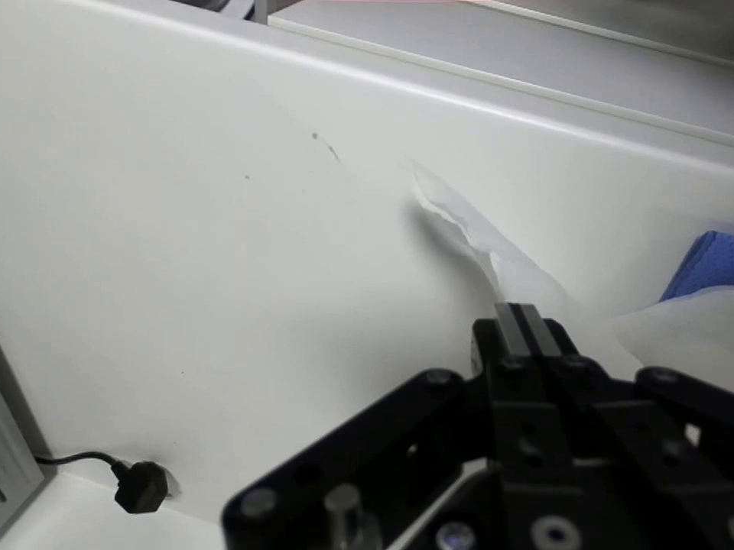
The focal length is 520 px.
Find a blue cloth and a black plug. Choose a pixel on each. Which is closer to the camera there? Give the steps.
Blue cloth: pixel (725, 258), depth ≈ 25.5 cm
Black plug: pixel (141, 493), depth ≈ 53.4 cm
Depths: 25.5 < 53.4
Closer: blue cloth
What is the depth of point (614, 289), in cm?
29.1
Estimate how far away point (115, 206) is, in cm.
34.8
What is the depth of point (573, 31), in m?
0.432
